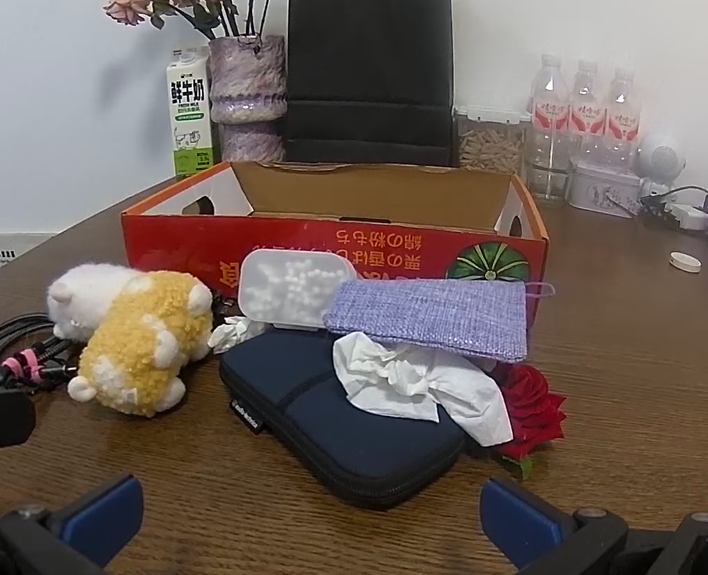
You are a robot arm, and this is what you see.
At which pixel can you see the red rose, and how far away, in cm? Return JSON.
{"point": [532, 404], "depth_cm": 24.4}
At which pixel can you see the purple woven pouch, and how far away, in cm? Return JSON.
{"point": [431, 317], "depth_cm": 26.0}
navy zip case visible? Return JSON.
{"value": true}
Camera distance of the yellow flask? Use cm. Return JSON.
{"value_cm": null}
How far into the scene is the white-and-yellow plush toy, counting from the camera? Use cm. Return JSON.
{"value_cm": 25.7}
